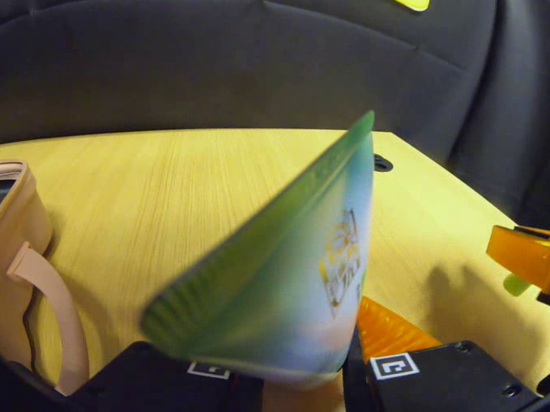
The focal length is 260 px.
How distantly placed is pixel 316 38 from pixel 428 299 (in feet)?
1.321

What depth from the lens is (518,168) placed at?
0.450 metres

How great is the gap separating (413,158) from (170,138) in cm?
41.4

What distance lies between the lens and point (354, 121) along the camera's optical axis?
0.448 meters

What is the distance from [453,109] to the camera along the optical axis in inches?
18.61

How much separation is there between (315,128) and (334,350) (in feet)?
1.387

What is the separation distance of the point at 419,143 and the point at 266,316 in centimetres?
58.9

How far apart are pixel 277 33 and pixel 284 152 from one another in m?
0.202

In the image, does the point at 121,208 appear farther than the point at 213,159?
No

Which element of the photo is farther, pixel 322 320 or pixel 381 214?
pixel 381 214

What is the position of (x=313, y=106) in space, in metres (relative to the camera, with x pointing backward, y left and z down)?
(-0.406, -0.062, -0.191)

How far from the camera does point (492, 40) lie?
13.07 inches

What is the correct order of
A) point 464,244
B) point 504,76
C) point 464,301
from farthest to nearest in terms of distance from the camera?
point 504,76
point 464,244
point 464,301

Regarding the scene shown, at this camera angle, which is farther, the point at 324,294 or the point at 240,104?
the point at 240,104

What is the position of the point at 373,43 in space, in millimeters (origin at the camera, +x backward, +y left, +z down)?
(-325, -158, -303)

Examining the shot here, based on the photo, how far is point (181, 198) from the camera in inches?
10.33

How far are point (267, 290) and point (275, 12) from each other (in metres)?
0.373

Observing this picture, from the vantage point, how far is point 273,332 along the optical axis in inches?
3.49

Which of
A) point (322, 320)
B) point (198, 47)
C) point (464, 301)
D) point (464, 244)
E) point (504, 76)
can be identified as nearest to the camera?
point (322, 320)

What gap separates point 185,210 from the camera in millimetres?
249

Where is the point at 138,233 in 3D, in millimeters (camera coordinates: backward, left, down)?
(-217, 127, 32)

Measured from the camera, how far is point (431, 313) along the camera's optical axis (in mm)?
168

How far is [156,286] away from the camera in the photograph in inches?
7.02
